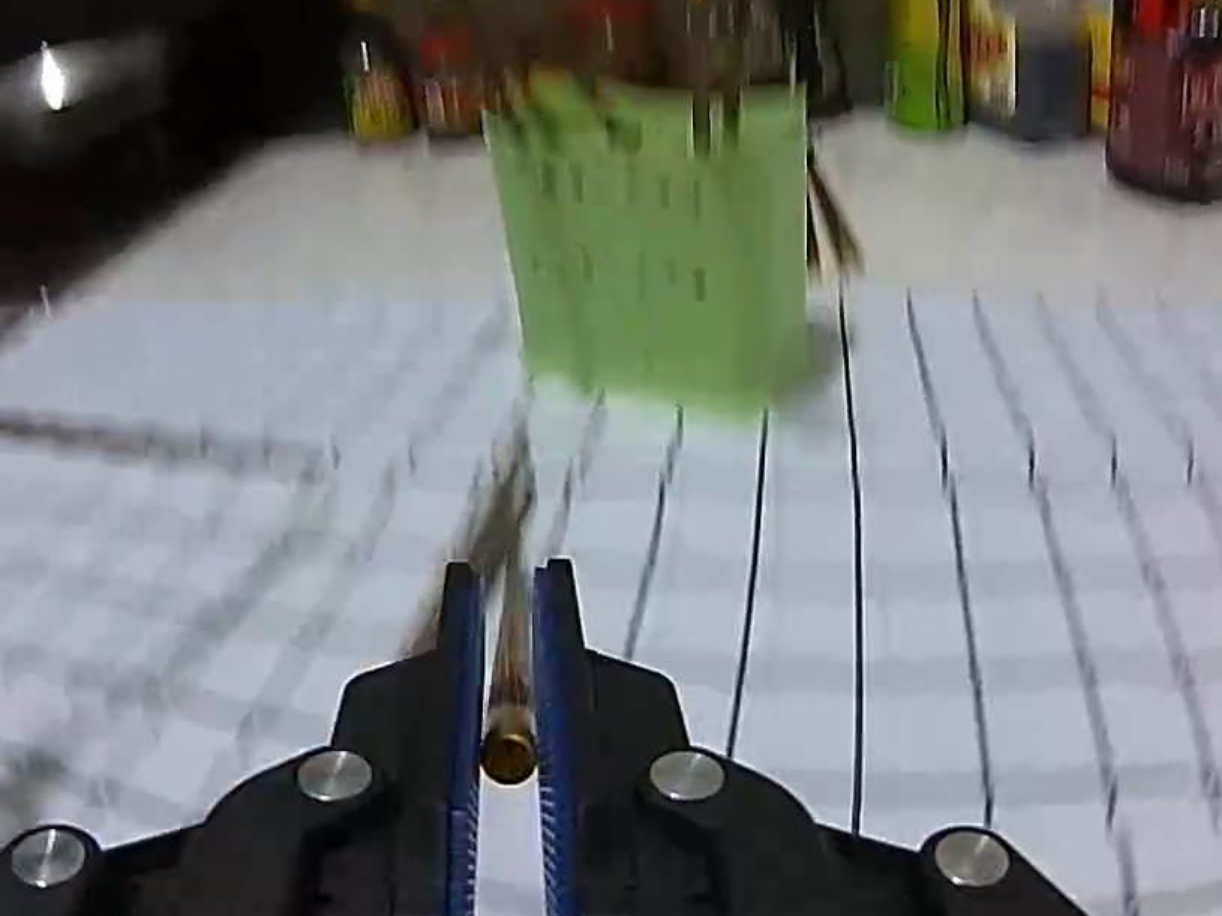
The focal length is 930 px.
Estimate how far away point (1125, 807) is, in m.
0.20
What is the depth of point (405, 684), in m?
0.10
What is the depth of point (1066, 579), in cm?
28.7
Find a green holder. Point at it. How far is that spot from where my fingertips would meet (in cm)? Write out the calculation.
Where the fingertips would meet: pixel (511, 621), depth ≈ 12.9 cm
Green holder: pixel (654, 258), depth ≈ 40.0 cm
Ahead = object depth − fingertip depth = 40.0 − 12.9 = 27.1 cm
Right of the fingertips ≈ 6.5 cm
Down from the fingertips ≈ -8.4 cm
Total distance = √(ahead² + right² + down²) = √(27.1² + 6.5² + (-8.4)²) = 29.1 cm
